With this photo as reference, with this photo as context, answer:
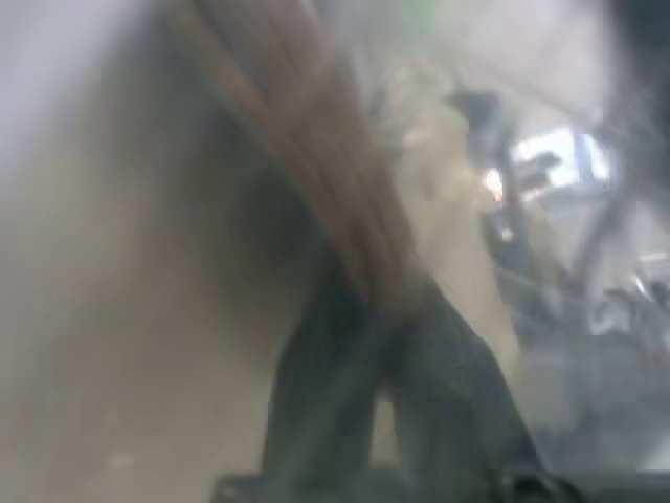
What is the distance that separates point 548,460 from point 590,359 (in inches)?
4.01

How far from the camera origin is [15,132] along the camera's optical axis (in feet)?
0.355

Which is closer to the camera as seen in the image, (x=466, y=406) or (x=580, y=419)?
(x=466, y=406)

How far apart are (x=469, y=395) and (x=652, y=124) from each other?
5.48 inches

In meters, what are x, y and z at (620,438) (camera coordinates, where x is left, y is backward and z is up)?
(-0.089, -0.127, -0.058)

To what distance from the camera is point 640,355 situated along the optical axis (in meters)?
0.133

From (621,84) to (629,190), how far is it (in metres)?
0.037

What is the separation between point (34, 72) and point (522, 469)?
14.3 cm

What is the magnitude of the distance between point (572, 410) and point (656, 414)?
2.7 cm

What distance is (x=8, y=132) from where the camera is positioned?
108mm

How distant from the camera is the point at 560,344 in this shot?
13.4 cm

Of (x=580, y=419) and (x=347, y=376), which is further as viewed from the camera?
(x=580, y=419)

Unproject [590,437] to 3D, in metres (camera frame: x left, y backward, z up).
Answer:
(-0.080, -0.127, -0.058)

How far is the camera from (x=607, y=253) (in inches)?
5.42

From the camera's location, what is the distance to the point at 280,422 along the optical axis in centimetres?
6.2

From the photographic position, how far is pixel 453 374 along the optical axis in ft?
0.204

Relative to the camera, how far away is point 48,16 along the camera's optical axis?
0.114 meters

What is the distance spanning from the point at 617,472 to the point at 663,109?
0.482 feet

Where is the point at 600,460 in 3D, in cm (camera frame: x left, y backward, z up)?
(-8.2, -12.5, -6.4)

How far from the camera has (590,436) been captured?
128mm
